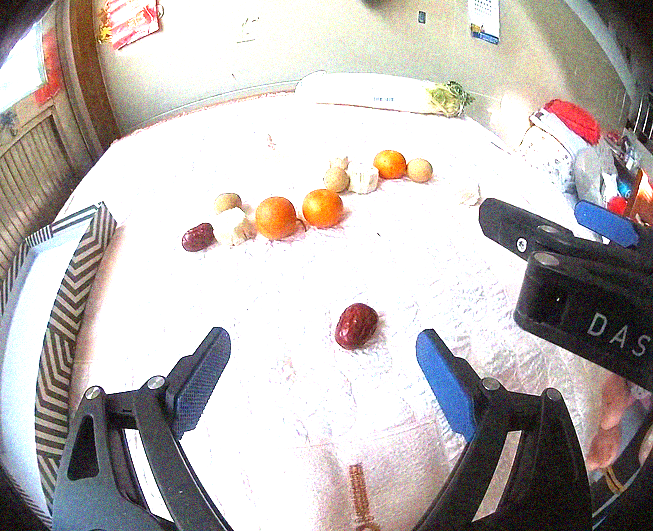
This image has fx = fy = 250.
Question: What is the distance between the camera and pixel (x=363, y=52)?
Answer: approx. 562 mm

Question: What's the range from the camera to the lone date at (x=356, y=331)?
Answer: approx. 131 mm

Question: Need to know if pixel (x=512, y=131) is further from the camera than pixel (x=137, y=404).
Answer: yes

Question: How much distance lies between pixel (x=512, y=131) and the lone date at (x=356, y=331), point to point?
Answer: approx. 1416 mm

